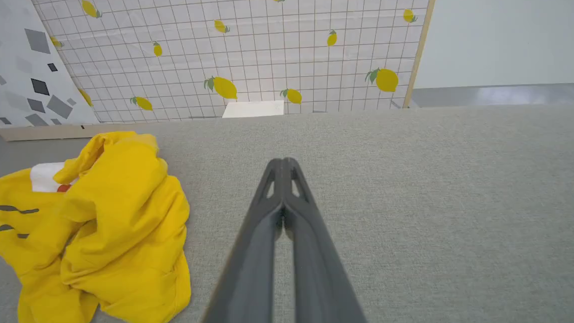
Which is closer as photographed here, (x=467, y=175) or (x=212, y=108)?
(x=467, y=175)

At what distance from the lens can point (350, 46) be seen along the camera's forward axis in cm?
79.7

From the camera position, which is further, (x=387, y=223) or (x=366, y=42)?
(x=366, y=42)

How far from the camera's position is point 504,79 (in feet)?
3.463

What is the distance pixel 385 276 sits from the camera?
0.692 feet

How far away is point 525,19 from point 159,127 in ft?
4.283

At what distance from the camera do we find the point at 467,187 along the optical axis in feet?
0.903

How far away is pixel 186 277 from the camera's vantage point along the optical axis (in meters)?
0.209

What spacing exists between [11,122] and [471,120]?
164.6cm

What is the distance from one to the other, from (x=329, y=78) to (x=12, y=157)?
138.7 centimetres

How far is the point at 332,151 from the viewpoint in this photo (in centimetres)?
33.7

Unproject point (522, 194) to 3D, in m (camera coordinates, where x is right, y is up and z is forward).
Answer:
(0.247, -0.035, 0.264)

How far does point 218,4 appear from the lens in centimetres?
70.9

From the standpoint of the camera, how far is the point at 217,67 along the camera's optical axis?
2.754 feet

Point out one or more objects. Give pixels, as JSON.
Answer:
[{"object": "garment", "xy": [99, 228]}]

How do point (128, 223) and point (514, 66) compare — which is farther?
point (514, 66)

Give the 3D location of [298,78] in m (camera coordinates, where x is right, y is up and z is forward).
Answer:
(0.039, 0.298, 0.869)

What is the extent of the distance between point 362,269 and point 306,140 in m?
0.194
